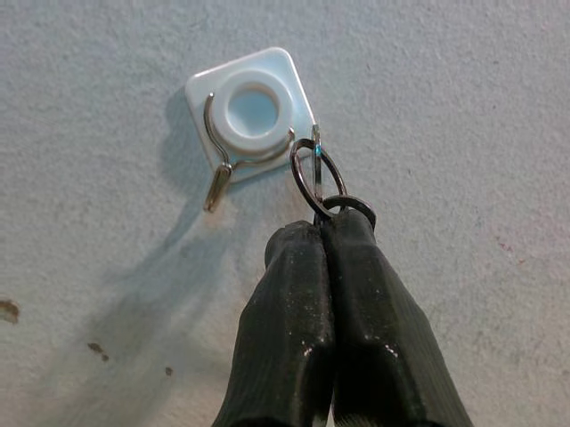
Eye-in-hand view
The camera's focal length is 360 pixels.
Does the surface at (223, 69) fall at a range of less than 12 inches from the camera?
Yes
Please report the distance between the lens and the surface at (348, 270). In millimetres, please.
About 69 millimetres
